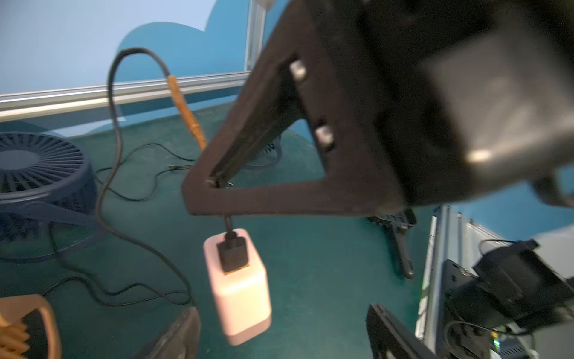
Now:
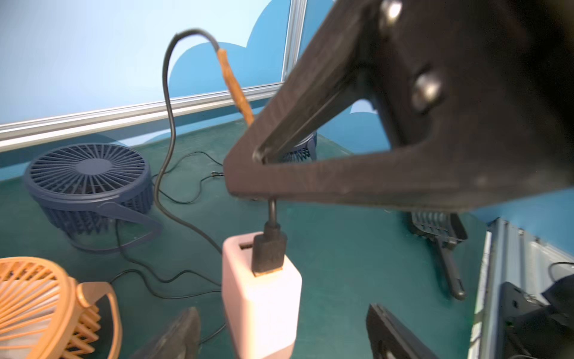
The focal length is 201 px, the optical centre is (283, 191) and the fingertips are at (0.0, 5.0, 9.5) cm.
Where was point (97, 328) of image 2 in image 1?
[25, 349]
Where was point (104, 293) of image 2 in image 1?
[34, 308]
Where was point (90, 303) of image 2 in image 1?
[10, 321]
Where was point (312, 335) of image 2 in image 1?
[278, 325]
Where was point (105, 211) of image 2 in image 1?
[31, 213]
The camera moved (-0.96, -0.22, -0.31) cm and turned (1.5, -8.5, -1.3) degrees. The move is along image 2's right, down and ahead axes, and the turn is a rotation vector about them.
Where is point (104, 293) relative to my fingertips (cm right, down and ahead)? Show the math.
Match in image 1: (34, 308)
Lens distortion: small, but non-square pixels can throw off triangulation
Estimated depth ≈ 21.2 cm
Right of the camera ≈ -19.0 cm
Down from the camera ≈ 10.1 cm
From the fingertips = (right, down, depth) - fingertips = (-19.0, 10.1, 21.2) - (0.0, 5.0, 9.5) = (-19.0, 5.1, 11.7) cm
Between the fingers? no
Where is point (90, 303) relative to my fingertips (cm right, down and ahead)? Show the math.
Match in image 1: (10, 321)
Lens distortion: small
Corrected for the turn = (10, 321) rotated by (-1.5, 8.5, 1.3) degrees = (76, 302)
Parallax in x = 76 - 90 = -14 px
Pixels from centre = 76 - 283 = -207 px
Depth = (focal length × move right - pixels from centre × move ahead) / parallax = (201 × (-0.96) - (-207) × (-0.31)) / (-14) = (-192.96 - 64.17) / (-14) = -257.13 / (-14) = 18.4 cm
Right of the camera ≈ -17.8 cm
Down from the camera ≈ 9.6 cm
From the fingertips = (right, down, depth) - fingertips = (-17.8, 9.6, 18.4) - (0.0, 5.0, 9.5) = (-17.8, 4.6, 8.9) cm
Between the fingers? no
